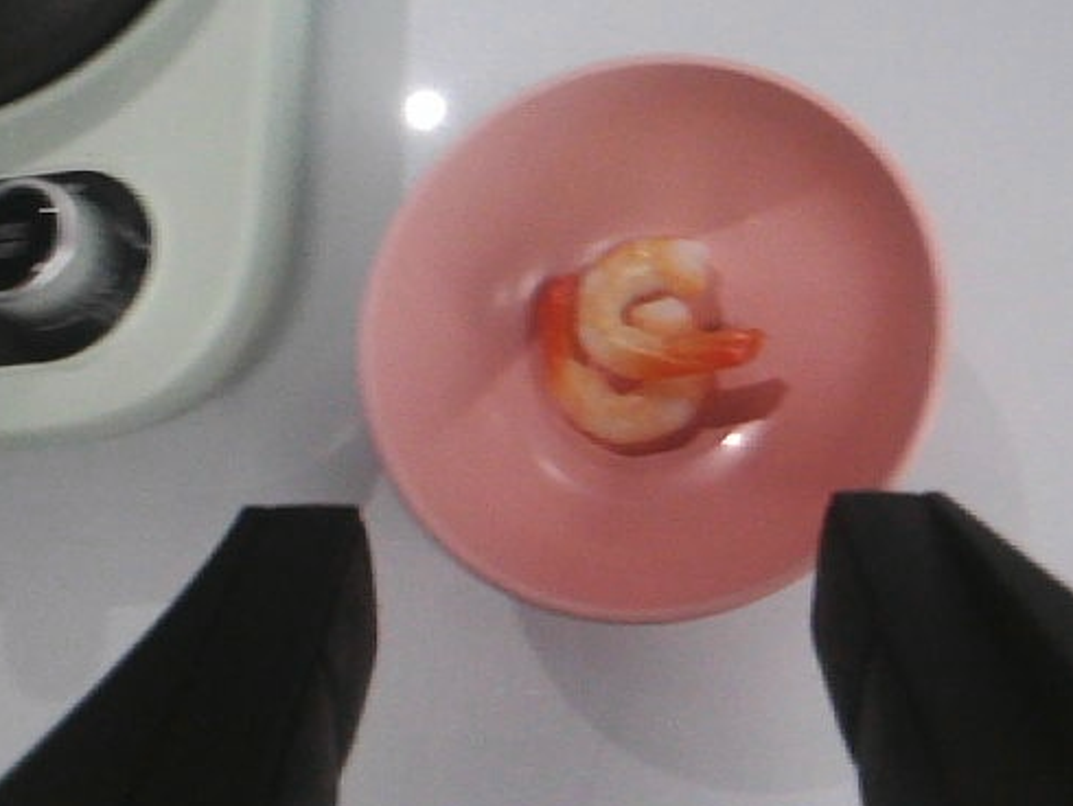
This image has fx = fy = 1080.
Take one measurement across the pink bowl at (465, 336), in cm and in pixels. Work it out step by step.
Physical span ≈ 13.5 cm
Opposite edges: (454, 553), (846, 122)
Apparent span = sqrt((846 - 454)^2 + (553 - 122)^2) = 583 px
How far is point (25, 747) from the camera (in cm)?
29.9
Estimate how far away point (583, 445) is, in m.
0.291
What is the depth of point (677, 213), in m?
0.291
